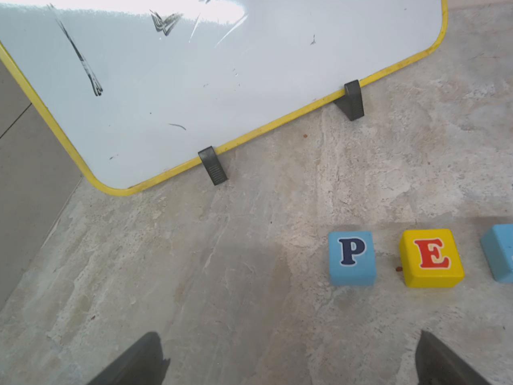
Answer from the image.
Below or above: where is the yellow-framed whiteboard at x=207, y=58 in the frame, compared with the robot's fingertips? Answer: above
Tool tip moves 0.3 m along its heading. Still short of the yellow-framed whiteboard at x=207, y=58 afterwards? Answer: no
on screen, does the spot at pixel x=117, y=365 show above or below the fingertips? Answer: below
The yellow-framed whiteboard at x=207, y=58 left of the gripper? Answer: yes
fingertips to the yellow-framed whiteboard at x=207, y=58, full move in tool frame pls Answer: 0.063 m to the left, 0.076 m up and 0.166 m forward
